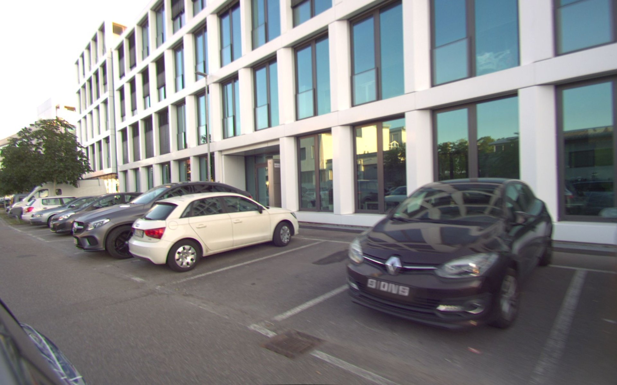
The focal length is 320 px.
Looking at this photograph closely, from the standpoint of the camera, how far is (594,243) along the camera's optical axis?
20.7ft

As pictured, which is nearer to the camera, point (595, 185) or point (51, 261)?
point (595, 185)

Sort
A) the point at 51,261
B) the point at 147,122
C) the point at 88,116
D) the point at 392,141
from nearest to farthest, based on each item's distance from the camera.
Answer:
1. the point at 51,261
2. the point at 147,122
3. the point at 88,116
4. the point at 392,141

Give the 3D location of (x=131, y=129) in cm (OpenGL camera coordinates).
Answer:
(-1384, 484, -2578)

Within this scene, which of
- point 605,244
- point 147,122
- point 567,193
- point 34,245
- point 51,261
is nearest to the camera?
point 605,244

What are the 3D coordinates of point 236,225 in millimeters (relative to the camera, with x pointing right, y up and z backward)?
(-1416, -708, -6816)

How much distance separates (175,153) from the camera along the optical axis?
19541 millimetres

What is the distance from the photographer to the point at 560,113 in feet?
22.6

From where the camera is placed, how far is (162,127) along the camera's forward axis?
70.6 ft

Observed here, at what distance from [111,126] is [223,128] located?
18723 mm

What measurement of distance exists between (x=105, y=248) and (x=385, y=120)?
27.0 ft

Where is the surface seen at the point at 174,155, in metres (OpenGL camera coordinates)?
(-7.95, 2.16, -19.68)

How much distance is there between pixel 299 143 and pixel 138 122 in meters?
17.1

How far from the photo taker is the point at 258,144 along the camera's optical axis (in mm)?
14119

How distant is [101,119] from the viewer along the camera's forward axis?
31.2m

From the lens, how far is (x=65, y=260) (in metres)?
7.80

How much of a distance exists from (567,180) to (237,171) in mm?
13437

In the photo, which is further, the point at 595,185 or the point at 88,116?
the point at 88,116

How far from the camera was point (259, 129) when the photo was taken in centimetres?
1390

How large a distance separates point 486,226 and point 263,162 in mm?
15258

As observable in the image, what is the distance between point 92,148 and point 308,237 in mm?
35479

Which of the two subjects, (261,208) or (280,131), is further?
(280,131)

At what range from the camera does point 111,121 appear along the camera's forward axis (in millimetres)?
29236
